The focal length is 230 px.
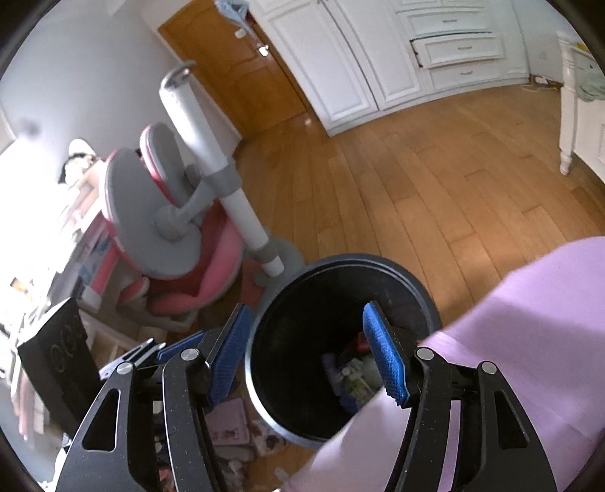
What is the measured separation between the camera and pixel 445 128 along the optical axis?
107.3cm

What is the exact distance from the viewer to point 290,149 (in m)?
1.825

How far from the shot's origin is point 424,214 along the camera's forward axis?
0.840m

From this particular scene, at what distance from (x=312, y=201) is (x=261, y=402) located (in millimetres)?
1089

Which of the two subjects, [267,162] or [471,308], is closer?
[471,308]

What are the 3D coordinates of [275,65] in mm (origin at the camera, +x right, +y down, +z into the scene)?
(-331, -2110, 2006)

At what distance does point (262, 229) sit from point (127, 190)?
1.385 feet

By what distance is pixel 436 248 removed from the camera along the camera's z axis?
2.411ft

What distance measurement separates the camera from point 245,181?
6.105 feet

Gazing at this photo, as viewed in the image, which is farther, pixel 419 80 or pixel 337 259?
pixel 419 80

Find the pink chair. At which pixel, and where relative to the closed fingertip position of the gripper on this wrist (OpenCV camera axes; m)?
(181, 242), offset (-0.346, -0.065, 0.466)

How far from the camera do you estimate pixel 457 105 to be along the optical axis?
1147 mm

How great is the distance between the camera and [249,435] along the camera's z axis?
60.5cm

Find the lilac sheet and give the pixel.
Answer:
(529,321)

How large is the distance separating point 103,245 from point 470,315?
67.8cm

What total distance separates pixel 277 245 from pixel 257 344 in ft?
2.064

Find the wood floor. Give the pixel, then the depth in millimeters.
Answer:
[435,196], 856 millimeters

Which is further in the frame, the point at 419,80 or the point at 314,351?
the point at 419,80

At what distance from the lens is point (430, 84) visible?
3.994 feet

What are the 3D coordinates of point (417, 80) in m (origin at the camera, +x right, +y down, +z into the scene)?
(0.826, -1.253, 1.217)
